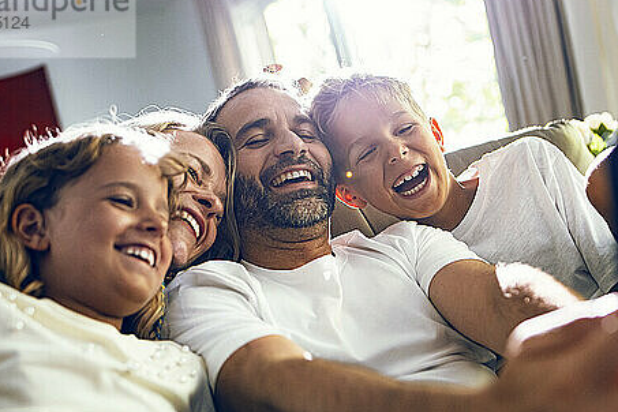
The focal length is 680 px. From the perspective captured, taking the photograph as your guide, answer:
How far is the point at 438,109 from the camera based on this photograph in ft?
14.9

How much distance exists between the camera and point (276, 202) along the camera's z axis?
1013 mm

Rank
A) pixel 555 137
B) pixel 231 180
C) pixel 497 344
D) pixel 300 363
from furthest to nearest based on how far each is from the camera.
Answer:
1. pixel 555 137
2. pixel 231 180
3. pixel 497 344
4. pixel 300 363

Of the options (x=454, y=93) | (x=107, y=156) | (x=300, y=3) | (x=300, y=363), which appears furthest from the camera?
(x=300, y=3)

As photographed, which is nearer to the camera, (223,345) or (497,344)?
(223,345)

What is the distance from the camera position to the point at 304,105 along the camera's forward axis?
1172 mm

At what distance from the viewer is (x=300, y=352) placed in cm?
67

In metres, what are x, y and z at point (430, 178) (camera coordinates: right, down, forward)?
(0.21, -0.05, 1.16)

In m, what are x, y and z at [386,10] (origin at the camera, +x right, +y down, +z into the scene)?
(0.54, -1.36, 4.76)

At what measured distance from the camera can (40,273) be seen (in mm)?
705

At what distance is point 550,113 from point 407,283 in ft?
8.89

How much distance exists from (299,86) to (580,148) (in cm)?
72

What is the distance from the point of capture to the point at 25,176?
73 cm

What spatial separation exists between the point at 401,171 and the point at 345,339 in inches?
14.6

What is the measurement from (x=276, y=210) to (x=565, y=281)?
1.60 ft

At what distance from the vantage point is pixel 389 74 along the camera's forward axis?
1.24m

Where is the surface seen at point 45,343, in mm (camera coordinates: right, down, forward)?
(-233, 122, 610)

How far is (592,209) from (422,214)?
295mm

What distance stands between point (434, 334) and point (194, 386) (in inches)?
14.0

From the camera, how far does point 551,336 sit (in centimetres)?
40

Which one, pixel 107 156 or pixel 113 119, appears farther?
pixel 113 119

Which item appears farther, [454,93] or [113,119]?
[454,93]

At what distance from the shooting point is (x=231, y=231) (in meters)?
1.05
